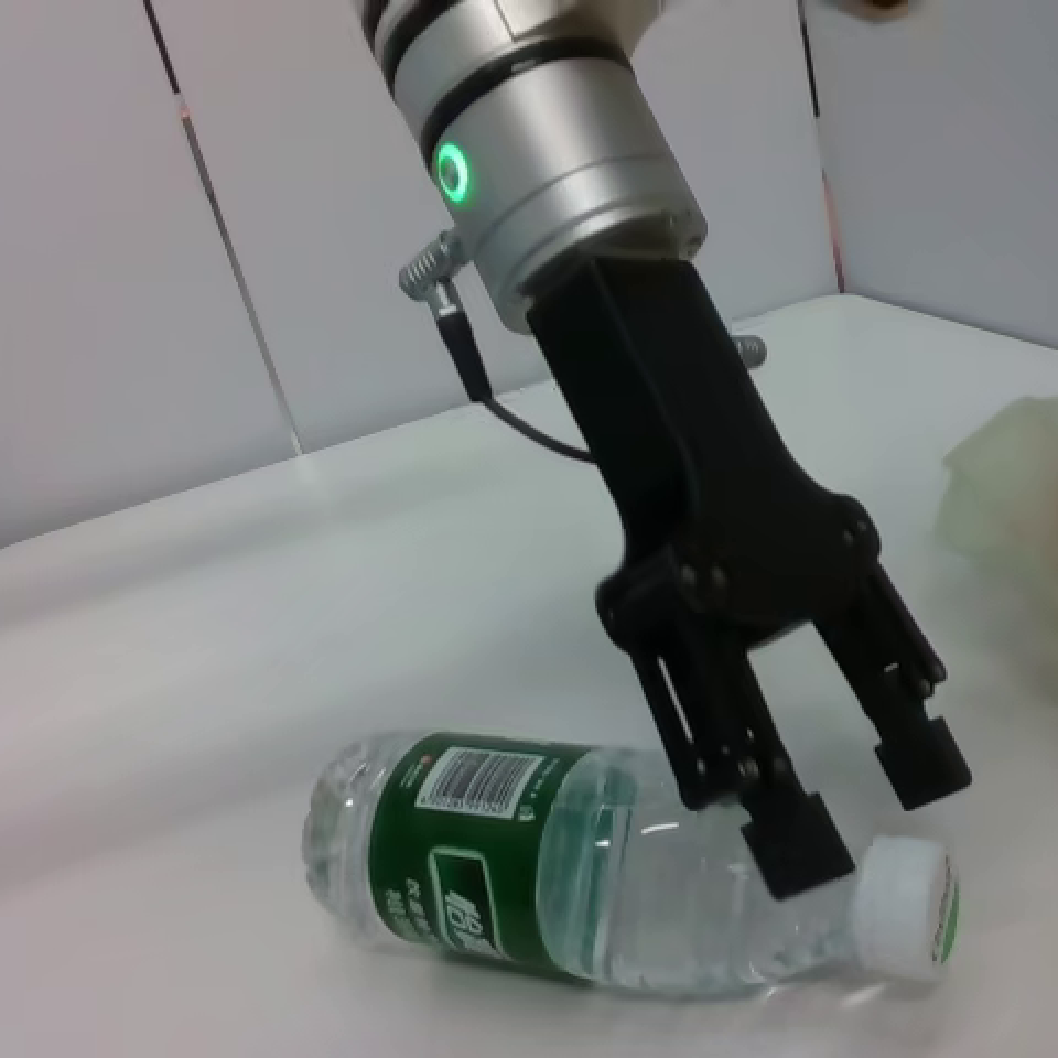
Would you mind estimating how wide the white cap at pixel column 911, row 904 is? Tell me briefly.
2.5 cm
